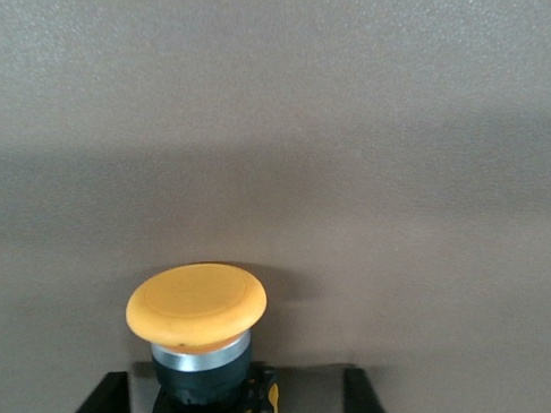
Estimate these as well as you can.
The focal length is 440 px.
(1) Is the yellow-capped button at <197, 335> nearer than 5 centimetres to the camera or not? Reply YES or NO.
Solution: NO.
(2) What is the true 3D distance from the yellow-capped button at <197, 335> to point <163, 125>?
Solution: 6.1 centimetres.
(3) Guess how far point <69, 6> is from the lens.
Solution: 12.0 centimetres.
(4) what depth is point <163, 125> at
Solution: 12.8 centimetres.
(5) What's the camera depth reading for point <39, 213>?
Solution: 13.5 centimetres.
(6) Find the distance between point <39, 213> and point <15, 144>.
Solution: 2.2 centimetres.
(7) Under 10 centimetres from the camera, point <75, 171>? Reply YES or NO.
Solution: NO.
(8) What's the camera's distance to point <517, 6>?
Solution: 12.0 centimetres.
